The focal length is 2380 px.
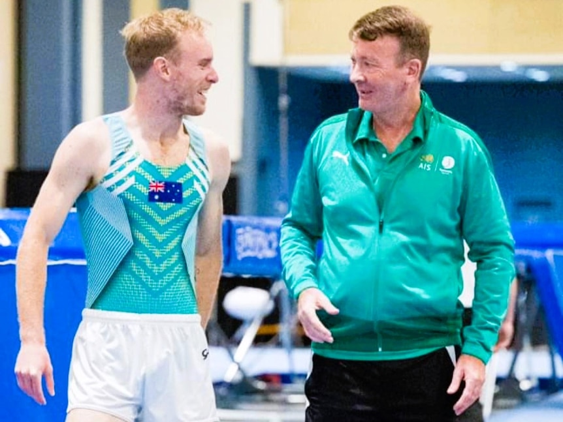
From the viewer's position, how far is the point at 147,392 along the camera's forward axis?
548cm

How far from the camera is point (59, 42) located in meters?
17.6

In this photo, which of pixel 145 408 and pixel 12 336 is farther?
pixel 12 336

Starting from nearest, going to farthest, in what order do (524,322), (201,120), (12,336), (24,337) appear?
(24,337) < (12,336) < (524,322) < (201,120)

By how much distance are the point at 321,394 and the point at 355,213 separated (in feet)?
1.38

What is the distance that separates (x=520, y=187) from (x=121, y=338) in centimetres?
2306

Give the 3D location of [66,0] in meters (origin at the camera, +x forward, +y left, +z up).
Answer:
(17.59, 1.59, 1.56)

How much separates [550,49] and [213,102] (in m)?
3.13

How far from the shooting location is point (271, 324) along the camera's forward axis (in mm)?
20047

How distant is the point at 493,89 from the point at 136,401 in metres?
23.2

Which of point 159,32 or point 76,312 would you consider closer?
point 159,32

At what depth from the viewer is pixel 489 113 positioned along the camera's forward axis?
93.8 ft

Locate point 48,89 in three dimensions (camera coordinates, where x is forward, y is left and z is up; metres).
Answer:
(17.75, 1.74, 0.90)

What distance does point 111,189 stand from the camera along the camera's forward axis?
5539 millimetres

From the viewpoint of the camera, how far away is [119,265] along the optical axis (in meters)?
5.55

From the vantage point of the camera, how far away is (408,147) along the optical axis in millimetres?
5395

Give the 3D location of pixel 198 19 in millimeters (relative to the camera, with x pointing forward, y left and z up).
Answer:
(5836, 204, 469)

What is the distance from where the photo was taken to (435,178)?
17.5ft

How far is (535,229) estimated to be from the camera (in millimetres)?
13711

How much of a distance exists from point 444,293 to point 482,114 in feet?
76.8

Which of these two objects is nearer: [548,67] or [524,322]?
[524,322]

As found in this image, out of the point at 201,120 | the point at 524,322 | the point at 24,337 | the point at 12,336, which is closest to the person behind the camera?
the point at 24,337

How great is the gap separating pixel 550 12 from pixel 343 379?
16.4 metres
